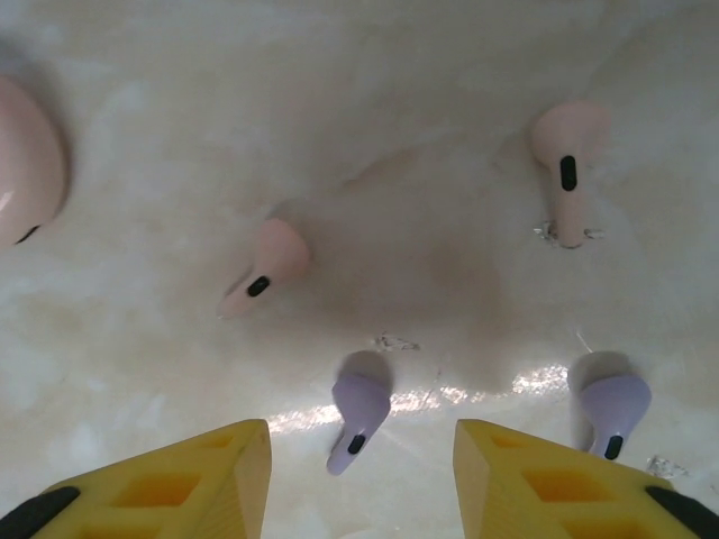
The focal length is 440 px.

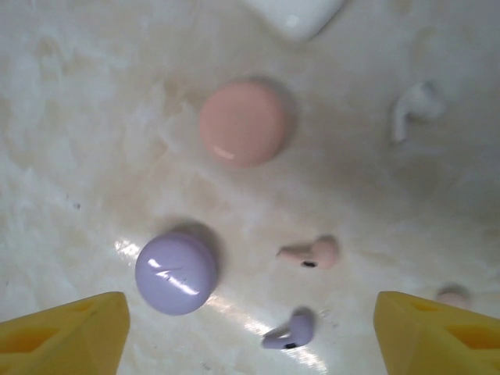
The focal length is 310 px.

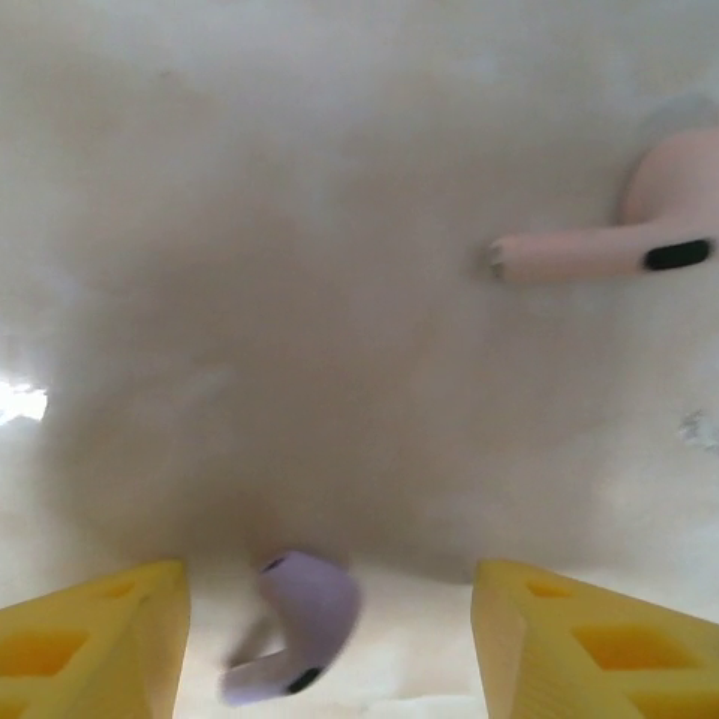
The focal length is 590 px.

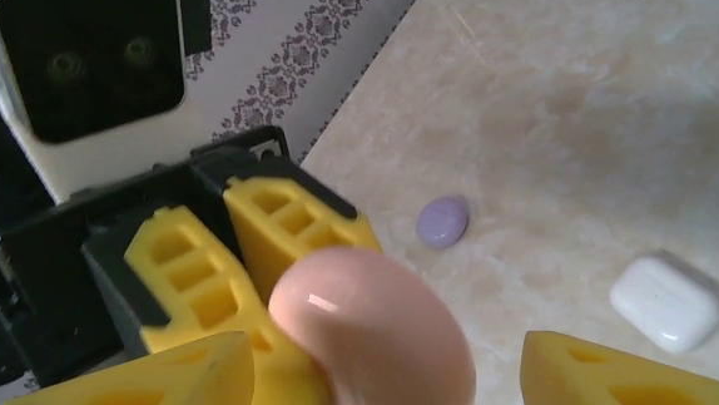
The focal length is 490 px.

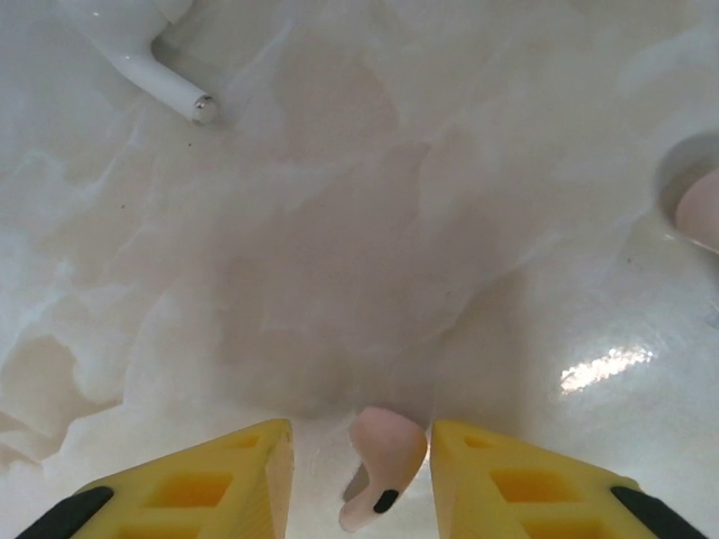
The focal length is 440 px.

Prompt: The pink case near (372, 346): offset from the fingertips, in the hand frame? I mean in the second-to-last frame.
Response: left 0.3 cm, up 0.3 cm, back 0.0 cm

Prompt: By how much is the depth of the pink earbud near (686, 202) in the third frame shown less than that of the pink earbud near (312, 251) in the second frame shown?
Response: 10.8 cm

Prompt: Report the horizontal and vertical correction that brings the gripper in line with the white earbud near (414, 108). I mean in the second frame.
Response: right 8.7 cm, up 4.1 cm

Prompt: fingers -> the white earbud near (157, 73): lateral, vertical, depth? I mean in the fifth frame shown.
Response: left 3.9 cm, up 7.1 cm, forward 2.4 cm

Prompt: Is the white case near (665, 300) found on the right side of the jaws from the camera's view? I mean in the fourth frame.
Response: yes

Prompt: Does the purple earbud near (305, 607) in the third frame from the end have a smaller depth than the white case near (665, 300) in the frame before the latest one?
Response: yes

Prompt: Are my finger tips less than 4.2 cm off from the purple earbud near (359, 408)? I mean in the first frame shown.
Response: yes

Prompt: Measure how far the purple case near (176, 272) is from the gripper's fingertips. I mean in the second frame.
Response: roughly 9.5 cm

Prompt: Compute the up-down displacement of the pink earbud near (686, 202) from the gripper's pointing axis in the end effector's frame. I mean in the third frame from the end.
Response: up 6.0 cm

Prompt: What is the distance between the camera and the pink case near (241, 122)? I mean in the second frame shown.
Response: roughly 16.7 cm

